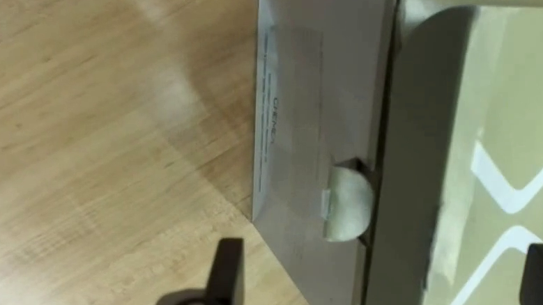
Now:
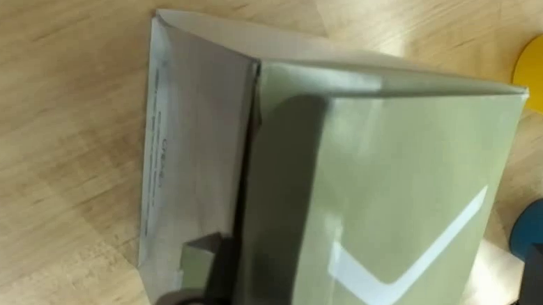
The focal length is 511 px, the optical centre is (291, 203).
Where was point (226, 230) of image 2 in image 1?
[365, 152]
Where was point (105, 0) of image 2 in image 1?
out of view
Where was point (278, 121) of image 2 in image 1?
[421, 43]
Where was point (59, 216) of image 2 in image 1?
[186, 177]
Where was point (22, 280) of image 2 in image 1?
[158, 237]
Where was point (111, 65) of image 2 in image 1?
[226, 35]
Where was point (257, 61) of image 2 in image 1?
out of view
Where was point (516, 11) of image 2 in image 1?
out of view
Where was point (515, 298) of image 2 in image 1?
out of view
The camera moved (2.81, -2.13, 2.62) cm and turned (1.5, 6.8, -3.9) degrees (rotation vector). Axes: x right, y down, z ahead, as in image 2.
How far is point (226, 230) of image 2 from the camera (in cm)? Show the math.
In image 1: (365, 152)
Lens distortion: small
With the camera's turn undone = (365, 152) rotated by (-1.5, -6.8, 3.9) degrees = (307, 169)
Parallax in x = 307 - 226 = 81 px
Pixels from centre = 307 - 291 = 16 px
Depth = (focal length * move right - pixels from centre * move ahead) / parallax = (511 * 2.81 - 16 * 2.62) / 81 = (1435.91 - 41.92) / 81 = 1393.99 / 81 = 17.2 cm
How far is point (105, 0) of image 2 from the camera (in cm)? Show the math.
In image 1: out of view, so can't triangulate
Depth by eye ≈ 26.1 cm
